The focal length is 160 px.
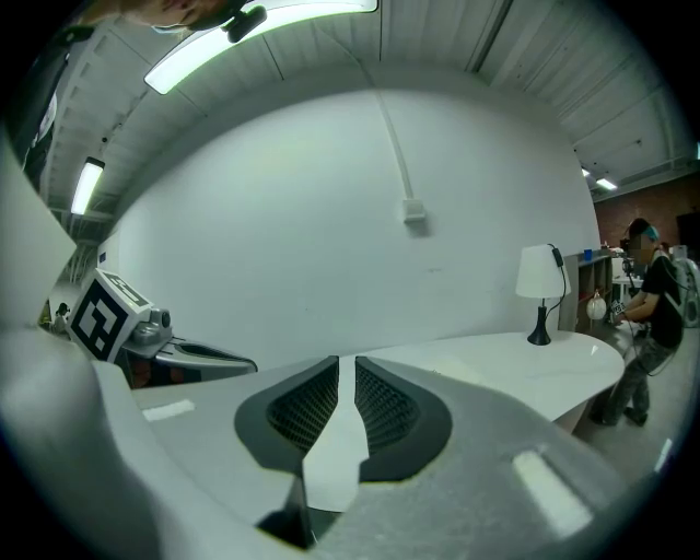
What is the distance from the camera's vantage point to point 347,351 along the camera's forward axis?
2.302ft

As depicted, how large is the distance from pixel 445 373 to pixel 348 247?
1.843 feet

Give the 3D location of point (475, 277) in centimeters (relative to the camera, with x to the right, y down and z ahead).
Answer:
(56.5, -0.1, 63.6)

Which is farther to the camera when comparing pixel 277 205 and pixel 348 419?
pixel 277 205

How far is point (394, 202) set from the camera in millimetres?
664

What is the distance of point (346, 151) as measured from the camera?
2.214ft

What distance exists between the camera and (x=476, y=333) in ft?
2.099

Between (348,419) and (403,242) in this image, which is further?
(403,242)

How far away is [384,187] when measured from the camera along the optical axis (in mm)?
665

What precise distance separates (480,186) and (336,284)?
0.842 meters

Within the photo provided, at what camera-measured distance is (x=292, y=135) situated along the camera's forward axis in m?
0.697

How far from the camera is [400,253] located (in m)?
0.669

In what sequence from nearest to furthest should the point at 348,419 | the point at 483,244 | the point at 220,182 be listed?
1. the point at 348,419
2. the point at 483,244
3. the point at 220,182

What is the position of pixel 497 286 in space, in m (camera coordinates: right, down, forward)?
(0.695, 0.040, 0.623)

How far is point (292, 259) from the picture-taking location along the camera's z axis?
0.715m

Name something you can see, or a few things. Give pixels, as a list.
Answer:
- lamp (538,273)

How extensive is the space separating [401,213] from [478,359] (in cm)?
63.2

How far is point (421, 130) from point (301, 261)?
0.893 meters
